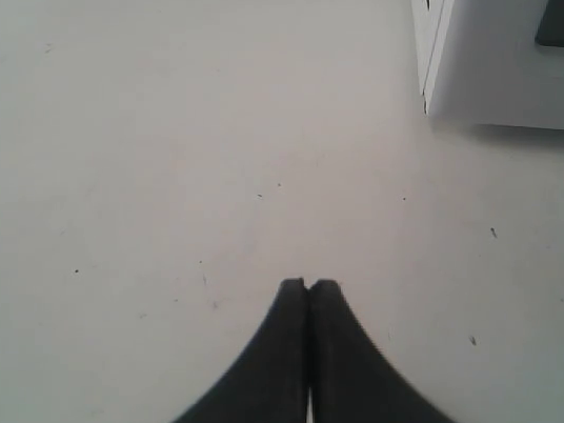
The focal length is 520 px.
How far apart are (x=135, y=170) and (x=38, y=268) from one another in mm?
88

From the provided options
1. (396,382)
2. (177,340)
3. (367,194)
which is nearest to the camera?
(396,382)

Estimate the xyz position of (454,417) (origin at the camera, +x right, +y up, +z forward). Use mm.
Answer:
(76, -91, 234)

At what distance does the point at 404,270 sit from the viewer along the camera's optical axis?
287 millimetres

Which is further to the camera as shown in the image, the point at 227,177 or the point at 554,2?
the point at 227,177

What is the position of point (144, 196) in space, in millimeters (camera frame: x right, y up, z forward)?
(-87, 10, 335)

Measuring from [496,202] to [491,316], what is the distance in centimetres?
8.5

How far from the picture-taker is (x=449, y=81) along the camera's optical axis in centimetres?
32.5

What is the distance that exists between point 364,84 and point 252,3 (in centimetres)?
18.2

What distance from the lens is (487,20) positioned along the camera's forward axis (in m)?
0.286

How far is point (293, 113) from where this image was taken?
389 millimetres

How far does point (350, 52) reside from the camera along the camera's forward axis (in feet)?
1.468

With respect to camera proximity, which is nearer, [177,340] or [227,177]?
[177,340]

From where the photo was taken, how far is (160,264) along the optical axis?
0.297 m

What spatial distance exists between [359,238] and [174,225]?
0.111m

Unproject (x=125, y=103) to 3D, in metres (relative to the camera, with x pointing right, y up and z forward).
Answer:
(-0.121, 0.084, 0.405)

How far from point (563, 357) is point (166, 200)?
23.6cm

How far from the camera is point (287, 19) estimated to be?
493 mm

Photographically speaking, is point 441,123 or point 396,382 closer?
point 396,382

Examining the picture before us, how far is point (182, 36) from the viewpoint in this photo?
1.561 feet

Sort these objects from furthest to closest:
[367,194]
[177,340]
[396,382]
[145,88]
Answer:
1. [145,88]
2. [367,194]
3. [177,340]
4. [396,382]

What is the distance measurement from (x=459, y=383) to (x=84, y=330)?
18.4 centimetres

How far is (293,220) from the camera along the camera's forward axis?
0.315m
